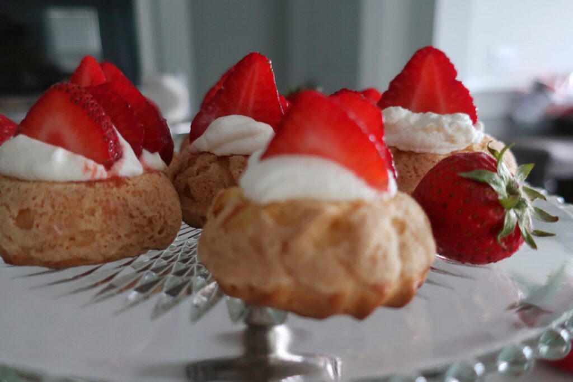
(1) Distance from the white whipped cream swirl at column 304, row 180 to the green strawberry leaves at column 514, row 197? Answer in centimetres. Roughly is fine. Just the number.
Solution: 7
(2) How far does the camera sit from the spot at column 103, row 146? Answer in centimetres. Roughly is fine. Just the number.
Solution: 22
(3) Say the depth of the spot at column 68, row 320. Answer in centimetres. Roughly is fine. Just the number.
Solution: 18
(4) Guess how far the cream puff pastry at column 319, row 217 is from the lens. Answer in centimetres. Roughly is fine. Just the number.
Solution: 18
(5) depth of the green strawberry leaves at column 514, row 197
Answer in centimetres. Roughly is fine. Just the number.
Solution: 21
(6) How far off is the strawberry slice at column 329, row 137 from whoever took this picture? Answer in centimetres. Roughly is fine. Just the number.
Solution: 18
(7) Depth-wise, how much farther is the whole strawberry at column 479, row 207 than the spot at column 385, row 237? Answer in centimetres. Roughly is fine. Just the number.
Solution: 3
